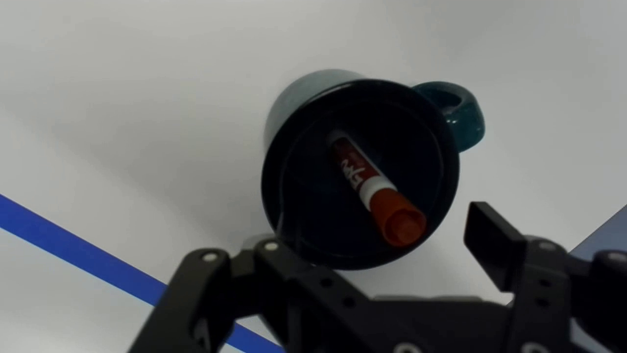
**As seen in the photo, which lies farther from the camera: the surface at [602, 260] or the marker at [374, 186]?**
The marker at [374, 186] is more distant.

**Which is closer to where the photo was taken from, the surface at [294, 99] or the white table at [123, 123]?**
The surface at [294, 99], it seems.

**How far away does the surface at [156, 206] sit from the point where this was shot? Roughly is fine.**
The surface at [156, 206] sits about 26 cm away.

